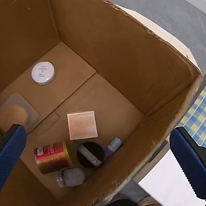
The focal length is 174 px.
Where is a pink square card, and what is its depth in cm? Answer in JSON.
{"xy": [82, 124], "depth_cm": 30.8}
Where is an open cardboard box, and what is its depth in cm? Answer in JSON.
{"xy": [110, 35], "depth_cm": 25.7}
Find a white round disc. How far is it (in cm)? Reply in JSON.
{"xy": [43, 73], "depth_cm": 38.5}
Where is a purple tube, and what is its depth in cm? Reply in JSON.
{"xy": [112, 146], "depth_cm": 31.8}
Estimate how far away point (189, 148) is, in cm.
8.1
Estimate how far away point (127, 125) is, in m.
0.355
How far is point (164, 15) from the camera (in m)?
1.043
